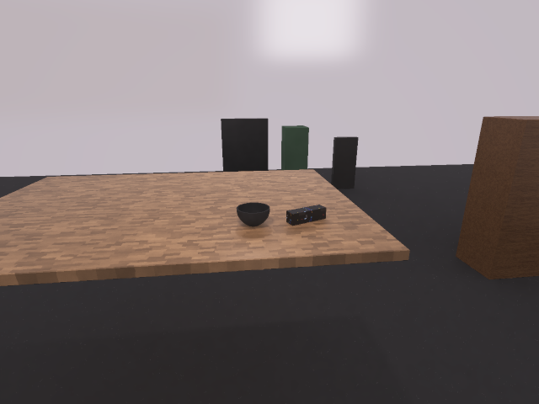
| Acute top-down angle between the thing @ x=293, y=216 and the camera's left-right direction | 29 deg |
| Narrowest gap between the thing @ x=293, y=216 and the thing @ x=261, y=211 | 50 mm |
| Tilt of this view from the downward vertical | 72 deg |
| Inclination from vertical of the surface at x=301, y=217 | 1 deg |
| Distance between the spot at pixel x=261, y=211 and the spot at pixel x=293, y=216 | 103 mm |
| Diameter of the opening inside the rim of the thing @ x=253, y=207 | 89 mm |
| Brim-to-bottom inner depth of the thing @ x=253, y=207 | 49 mm |
